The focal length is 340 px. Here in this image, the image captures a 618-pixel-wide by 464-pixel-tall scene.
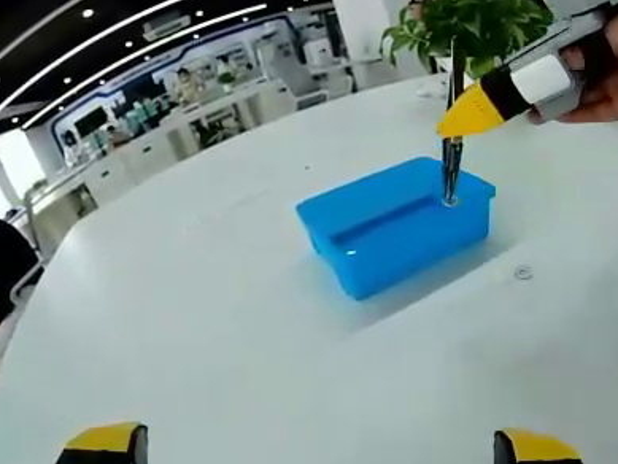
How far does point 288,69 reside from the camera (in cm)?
260.7

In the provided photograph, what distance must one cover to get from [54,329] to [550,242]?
688 millimetres

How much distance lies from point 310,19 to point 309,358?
5.787 meters

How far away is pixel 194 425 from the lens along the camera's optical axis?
22.1 cm

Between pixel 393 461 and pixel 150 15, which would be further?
pixel 150 15

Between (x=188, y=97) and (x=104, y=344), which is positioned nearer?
(x=104, y=344)

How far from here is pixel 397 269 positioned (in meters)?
0.279

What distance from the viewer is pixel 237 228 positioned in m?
0.477

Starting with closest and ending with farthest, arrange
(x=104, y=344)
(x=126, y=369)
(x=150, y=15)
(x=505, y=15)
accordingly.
(x=126, y=369) < (x=104, y=344) < (x=505, y=15) < (x=150, y=15)

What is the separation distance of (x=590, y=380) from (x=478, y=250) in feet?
0.546

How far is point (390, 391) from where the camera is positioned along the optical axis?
204 millimetres

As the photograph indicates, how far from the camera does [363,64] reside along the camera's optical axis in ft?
9.663

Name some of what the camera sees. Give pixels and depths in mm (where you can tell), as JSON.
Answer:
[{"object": "tweezers", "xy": [450, 158], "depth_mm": 215}, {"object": "container", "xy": [377, 245]}]

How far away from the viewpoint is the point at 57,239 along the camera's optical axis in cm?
275.0

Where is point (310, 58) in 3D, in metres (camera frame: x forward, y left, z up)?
(3.253, -0.002, 1.875)

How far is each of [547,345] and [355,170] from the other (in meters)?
0.395

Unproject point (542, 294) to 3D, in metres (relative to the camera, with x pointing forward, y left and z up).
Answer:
(0.224, -0.192, -0.047)

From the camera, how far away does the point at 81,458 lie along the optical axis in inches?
2.38
